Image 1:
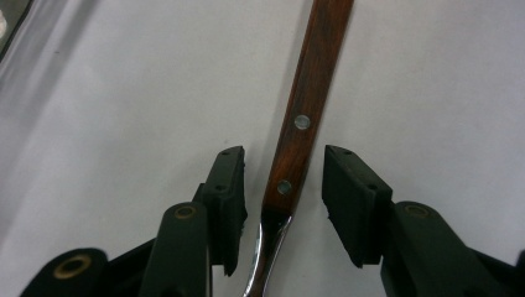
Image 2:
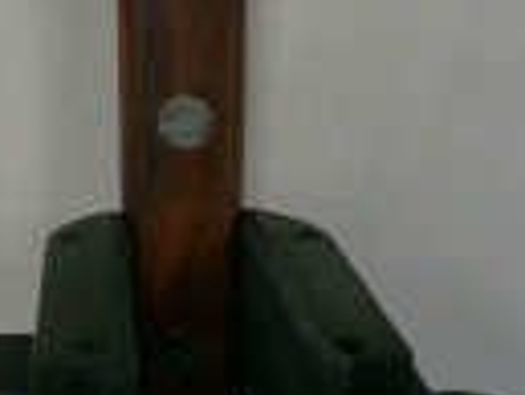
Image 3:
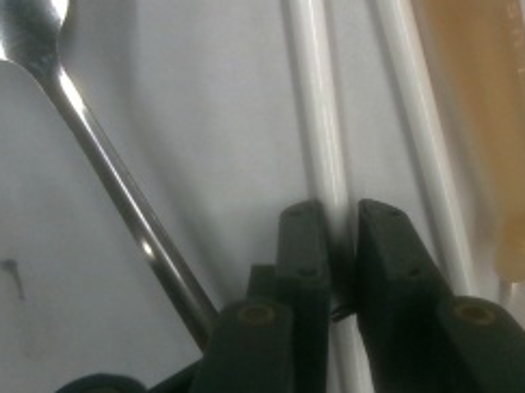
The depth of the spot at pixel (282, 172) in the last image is 10.7 centimetres.
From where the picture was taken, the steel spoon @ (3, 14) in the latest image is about 8.2 centimetres away.
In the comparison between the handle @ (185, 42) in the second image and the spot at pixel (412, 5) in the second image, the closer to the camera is the handle @ (185, 42) in the second image.
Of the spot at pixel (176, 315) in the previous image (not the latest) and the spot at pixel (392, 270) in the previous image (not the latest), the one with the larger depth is the spot at pixel (392, 270) in the previous image (not the latest).
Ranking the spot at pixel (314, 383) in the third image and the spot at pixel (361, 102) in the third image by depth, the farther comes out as the spot at pixel (361, 102) in the third image.
